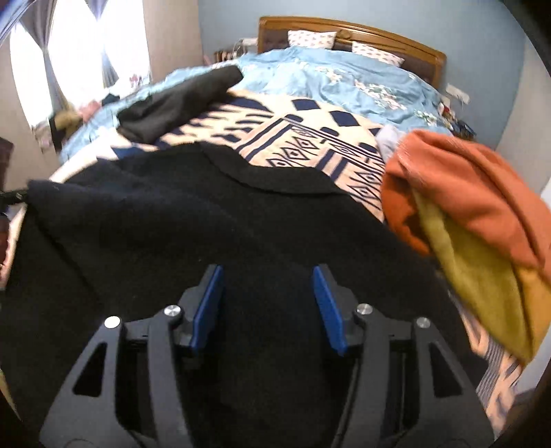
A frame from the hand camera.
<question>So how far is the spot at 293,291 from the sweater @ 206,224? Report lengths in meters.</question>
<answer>0.081 m</answer>
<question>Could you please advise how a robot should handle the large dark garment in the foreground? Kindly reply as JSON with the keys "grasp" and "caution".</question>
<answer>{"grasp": "pinch an edge or a raised fold of the fabric and lift slowly", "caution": "avoid dragging it or catching the blanket underneath"}</answer>
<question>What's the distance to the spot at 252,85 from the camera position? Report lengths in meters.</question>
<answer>0.710 m</answer>
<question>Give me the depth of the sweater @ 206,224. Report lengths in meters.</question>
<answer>0.157 m</answer>
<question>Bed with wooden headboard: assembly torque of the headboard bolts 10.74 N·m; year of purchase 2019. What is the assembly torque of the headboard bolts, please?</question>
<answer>10.74 N·m</answer>
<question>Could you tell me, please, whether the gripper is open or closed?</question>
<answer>The gripper is open, with its two fingers held apart.</answer>
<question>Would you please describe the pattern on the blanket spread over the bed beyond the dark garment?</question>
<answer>It has a dark geometric pattern of lines and bands on a cream background.</answer>
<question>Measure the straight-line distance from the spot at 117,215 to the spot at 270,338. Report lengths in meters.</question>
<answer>0.147 m</answer>
